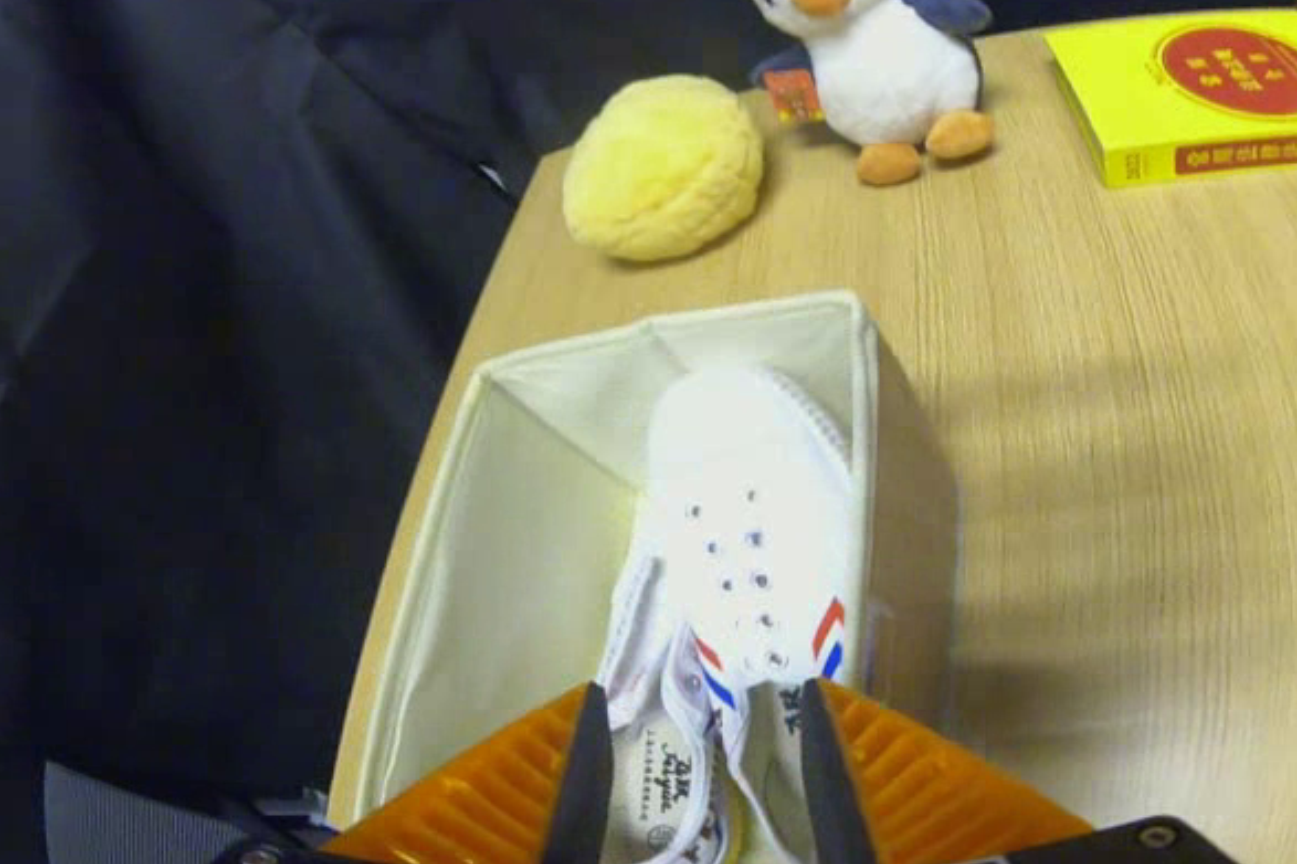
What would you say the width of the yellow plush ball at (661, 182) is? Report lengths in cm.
14.6
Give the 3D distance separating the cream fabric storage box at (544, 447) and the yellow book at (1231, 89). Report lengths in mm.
514
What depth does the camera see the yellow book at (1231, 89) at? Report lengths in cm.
34.3
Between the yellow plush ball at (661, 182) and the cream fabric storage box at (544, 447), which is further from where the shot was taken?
yellow plush ball
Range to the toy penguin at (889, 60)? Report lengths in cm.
42.9
